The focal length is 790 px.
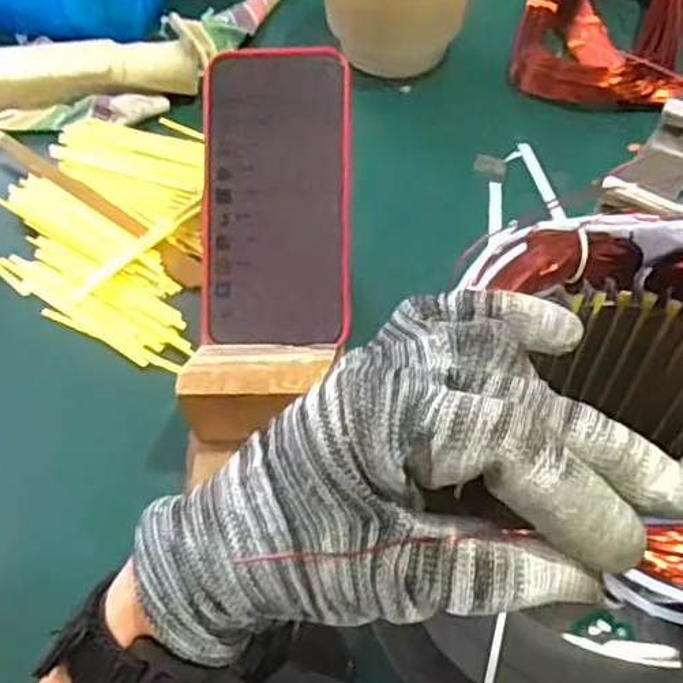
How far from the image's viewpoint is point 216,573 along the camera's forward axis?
0.22 metres

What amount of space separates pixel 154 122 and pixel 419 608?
463 mm

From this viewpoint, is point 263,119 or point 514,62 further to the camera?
point 514,62

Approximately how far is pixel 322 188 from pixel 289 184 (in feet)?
0.06

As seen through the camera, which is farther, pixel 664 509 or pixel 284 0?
pixel 284 0

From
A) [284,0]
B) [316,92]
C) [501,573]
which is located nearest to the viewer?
[501,573]

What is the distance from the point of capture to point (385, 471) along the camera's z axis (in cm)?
20.5

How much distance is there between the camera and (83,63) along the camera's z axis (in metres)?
0.57

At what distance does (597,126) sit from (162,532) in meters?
0.46

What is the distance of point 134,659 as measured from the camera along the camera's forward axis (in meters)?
0.23

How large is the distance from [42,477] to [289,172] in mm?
232

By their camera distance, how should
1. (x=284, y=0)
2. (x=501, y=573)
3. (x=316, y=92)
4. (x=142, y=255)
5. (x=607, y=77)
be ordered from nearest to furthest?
(x=501, y=573)
(x=316, y=92)
(x=142, y=255)
(x=607, y=77)
(x=284, y=0)

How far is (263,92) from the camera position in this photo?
1.411 ft

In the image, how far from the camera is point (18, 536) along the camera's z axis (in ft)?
1.51

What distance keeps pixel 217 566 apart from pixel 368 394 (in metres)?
0.07

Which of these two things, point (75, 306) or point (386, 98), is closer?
point (75, 306)

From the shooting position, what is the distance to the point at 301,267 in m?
0.45

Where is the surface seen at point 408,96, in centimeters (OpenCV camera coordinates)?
(5.0, -18.3, 59.0)

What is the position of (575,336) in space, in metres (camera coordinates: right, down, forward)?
(0.070, -0.002, 0.237)

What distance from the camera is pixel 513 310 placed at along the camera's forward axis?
0.24 m

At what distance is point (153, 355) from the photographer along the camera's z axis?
1.508 feet

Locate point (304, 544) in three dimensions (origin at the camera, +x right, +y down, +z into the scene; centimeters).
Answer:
(-1.0, 5.5, 21.2)

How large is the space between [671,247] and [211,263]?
0.24 meters
